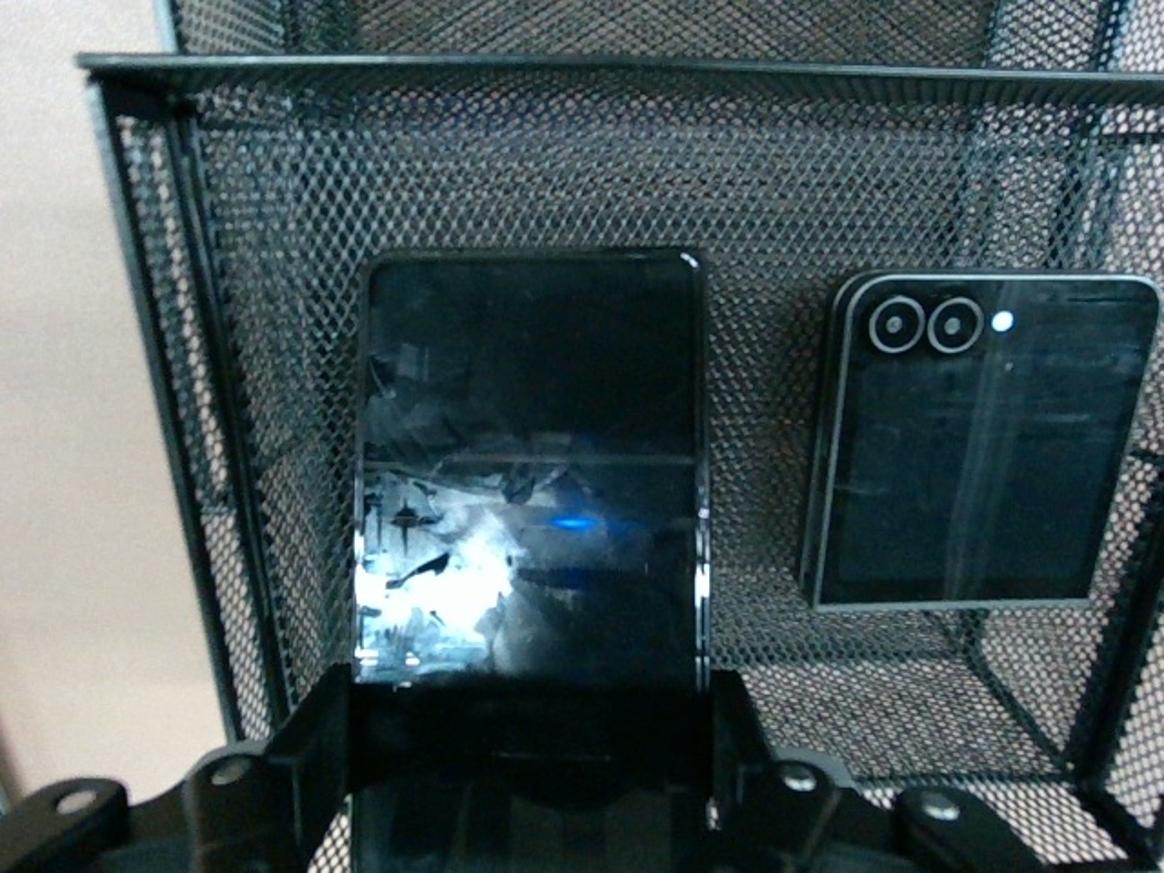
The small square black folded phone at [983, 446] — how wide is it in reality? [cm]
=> Best guess: 7.1 cm.
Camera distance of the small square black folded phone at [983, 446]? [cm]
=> Around 15.9 cm.
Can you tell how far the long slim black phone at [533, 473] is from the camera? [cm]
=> Its depth is about 14.3 cm.
